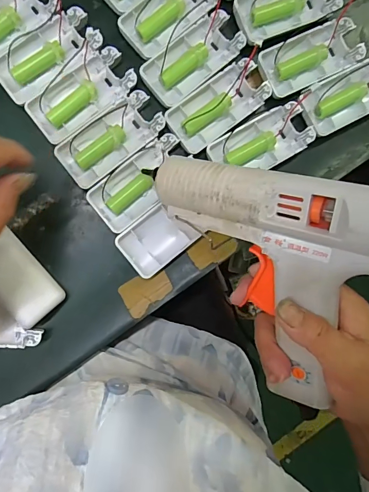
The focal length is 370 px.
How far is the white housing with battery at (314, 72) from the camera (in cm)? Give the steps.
Endpoints: (259, 72), (355, 27)
Physical size ≈ 9.5 cm
Apparent size = √((355 − 259)² + (72 − 27)²) = 106 px
Distance = focal length × physical size ÷ apparent size = 370 × 9.5 ÷ 106 = 33.2 cm
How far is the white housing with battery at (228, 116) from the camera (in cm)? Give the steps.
Endpoints: (182, 146), (268, 82)
Physical size ≈ 9.5 cm
Apparent size = √((268 − 182)² + (146 − 82)²) = 107 px
Distance = focal length × physical size ÷ apparent size = 370 × 9.5 ÷ 107 = 32.9 cm
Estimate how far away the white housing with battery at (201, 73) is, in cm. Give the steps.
Endpoints: (157, 99), (242, 32)
Physical size ≈ 9.7 cm
Apparent size = √((242 − 157)² + (99 − 32)²) = 108 px
Distance = focal length × physical size ÷ apparent size = 370 × 9.7 ÷ 108 = 33.2 cm
